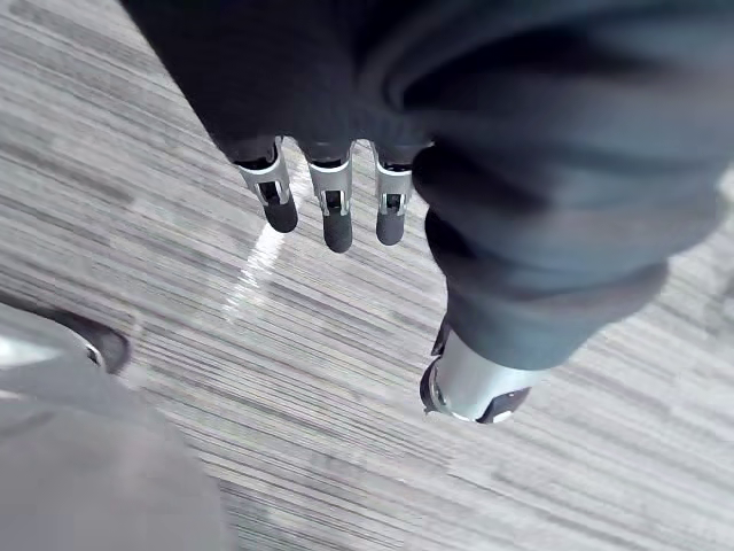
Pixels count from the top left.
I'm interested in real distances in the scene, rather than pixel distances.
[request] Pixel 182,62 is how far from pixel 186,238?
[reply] 54.5 cm
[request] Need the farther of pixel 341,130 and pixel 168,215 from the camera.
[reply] pixel 168,215
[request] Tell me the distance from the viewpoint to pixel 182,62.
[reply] 6.9 cm
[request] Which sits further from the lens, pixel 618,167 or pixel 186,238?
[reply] pixel 186,238
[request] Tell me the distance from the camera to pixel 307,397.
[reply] 58.5 cm
